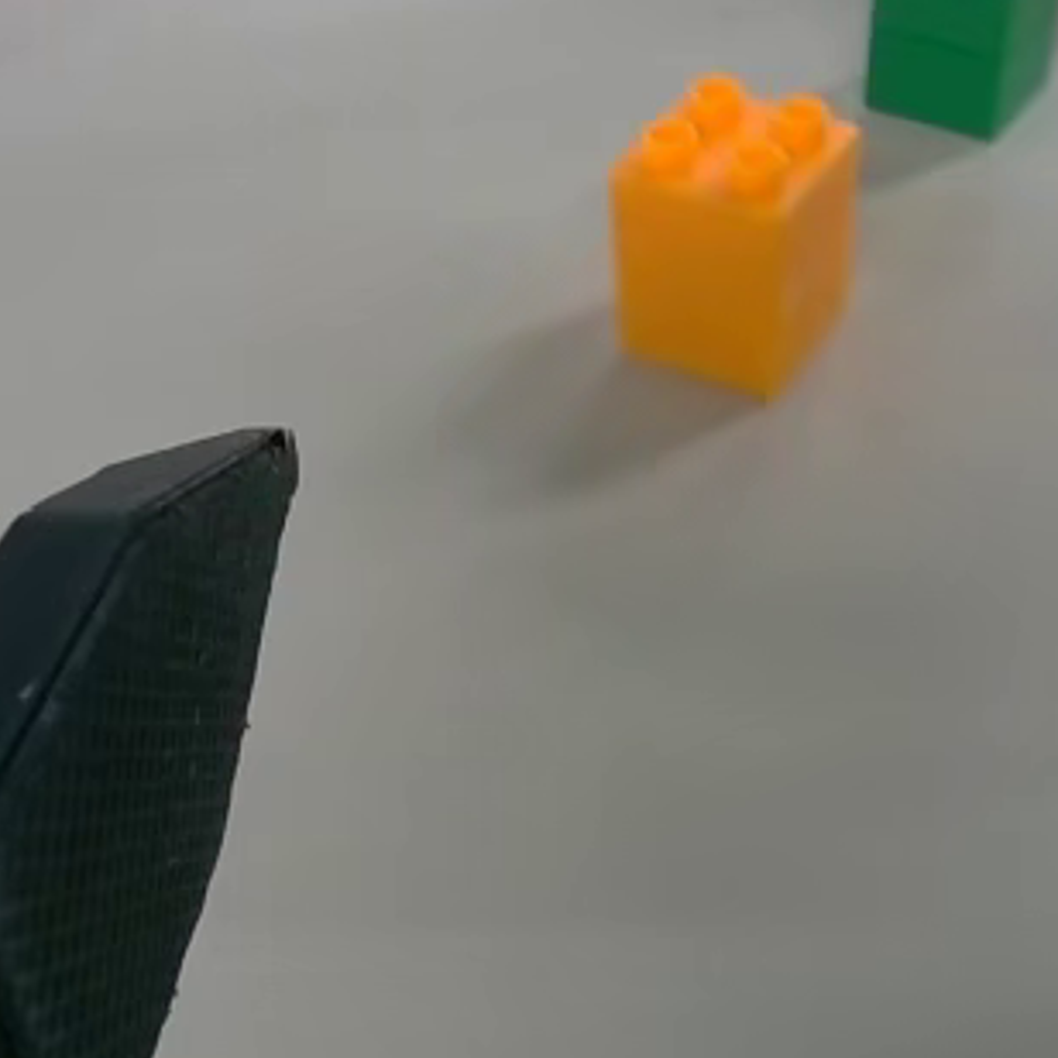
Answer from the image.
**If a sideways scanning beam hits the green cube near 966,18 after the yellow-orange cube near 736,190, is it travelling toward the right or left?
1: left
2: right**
2: right

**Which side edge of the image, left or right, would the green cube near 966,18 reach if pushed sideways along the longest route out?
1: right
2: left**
2: left

